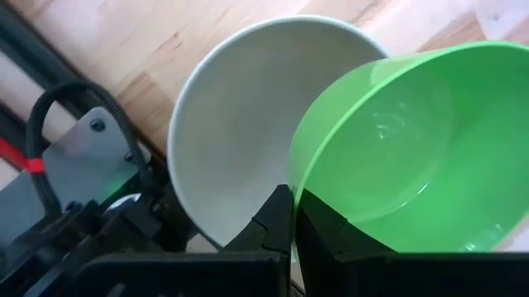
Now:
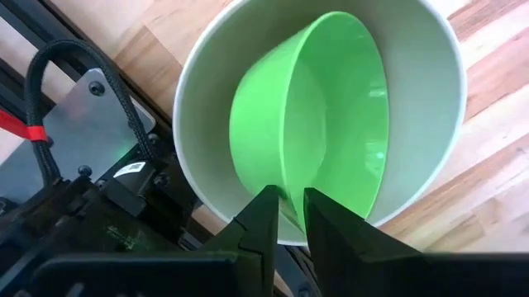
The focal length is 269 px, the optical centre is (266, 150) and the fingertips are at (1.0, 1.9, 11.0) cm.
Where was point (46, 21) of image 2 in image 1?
[55, 66]
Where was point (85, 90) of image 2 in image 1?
[86, 127]
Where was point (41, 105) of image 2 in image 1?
[42, 141]
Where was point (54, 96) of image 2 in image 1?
[50, 135]
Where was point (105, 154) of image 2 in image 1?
[97, 189]
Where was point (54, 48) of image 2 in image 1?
[62, 88]
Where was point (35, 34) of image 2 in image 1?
[42, 77]
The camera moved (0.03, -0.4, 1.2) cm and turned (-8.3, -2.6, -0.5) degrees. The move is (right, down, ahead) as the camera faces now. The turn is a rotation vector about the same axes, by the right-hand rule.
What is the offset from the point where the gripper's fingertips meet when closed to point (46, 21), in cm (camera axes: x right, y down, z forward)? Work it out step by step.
Same point in image 1: (55, 66)
Lens distortion: small
Without the rotation = (55, 66) rotated by (8.3, 2.6, 0.5) degrees = (64, 23)
Shift in x = 64 - 46 = 18 px
Pixels from centre = 64 - 266 = -202 px
Depth = (focal length * move right - pixels from centre * move ahead) / shift = (269 * 0.03 - (-202) * 1.2) / 18 = (8.07 - (-242.4)) / 18 = 250.47 / 18 = 13.9 cm
Right of the camera: about -11.6 cm
Down from the camera: about -6.8 cm
Offset = (right, down, depth) - fingertips = (-11.6, -6.8, 13.9) - (1.0, 1.9, 11.0) = (-12.6, -8.7, 2.9) cm
Between the fingers? no
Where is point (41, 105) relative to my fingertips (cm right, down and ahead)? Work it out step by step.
Same point in image 1: (42, 141)
Lens distortion: small
Without the rotation = (42, 141) rotated by (8.3, 2.6, 0.5) degrees = (59, 101)
Shift in x = 59 - 41 = 18 px
Pixels from centre = 59 - 266 = -207 px
Depth = (focal length * move right - pixels from centre * move ahead) / shift = (269 * 0.03 - (-207) * 1.2) / 18 = (8.07 - (-248.4)) / 18 = 256.47 / 18 = 14.2 cm
Right of the camera: about -12.1 cm
Down from the camera: about -2.5 cm
Offset = (right, down, depth) - fingertips = (-12.1, -2.5, 14.2) - (1.0, 1.9, 11.0) = (-13.1, -4.4, 3.2) cm
Between the fingers? no
